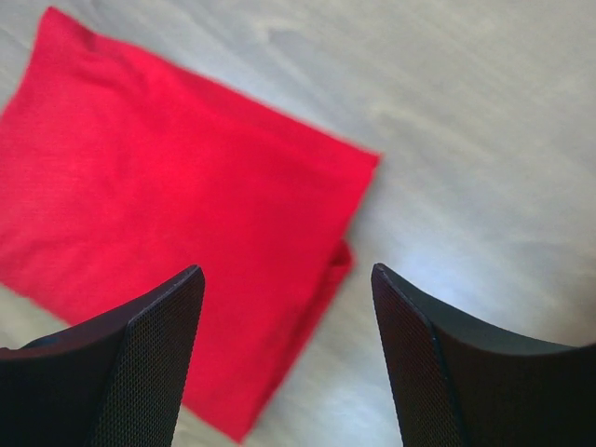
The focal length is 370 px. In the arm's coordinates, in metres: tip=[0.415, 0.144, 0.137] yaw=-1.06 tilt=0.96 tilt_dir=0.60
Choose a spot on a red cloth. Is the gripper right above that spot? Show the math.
Red cloth: at (143, 171)
Where the gripper would land: (310, 266)
Gap right in the image ≈ -0.121 m
Gap up in the image ≈ 0.070 m
Image right, in the arm's axes = (cos(yaw), sin(yaw)) = (cos(-1.06), sin(-1.06)) = (0.489, -0.872)
Image up, in the arm's axes = (-sin(yaw), cos(yaw)) = (0.872, 0.489)
Move = gap right × image right + gap up × image up = -0.121 × (0.489, -0.872) + 0.070 × (0.872, 0.489) = (0.002, 0.140) m
Target = tip + move = (0.415, 0.144) + (0.002, 0.140) = (0.417, 0.284) m
Distance to move = √(0.002² + 0.140²) = 0.140 m
Lined up (within 0.02 m)? 0.140 ≥ 0.02, so no
